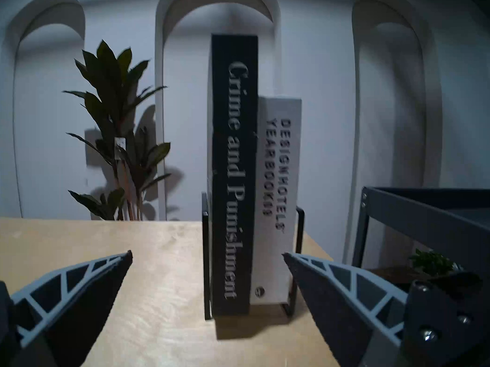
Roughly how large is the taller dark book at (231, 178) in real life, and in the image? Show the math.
True span ≈ 26.5 cm
Edge pixels: (231, 314), (233, 35)
Span in pixels = sqrt((233 - 231)^2 + (314 - 35)^2) = 279 px
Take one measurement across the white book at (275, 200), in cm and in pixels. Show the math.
True span ≈ 22.0 cm
Edge pixels: (271, 303), (280, 97)
Span in pixels = sqrt((280 - 271)^2 + (303 - 97)^2) = 206 px
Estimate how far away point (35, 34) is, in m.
1.502
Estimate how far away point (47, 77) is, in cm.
156.4
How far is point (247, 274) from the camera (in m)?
0.222
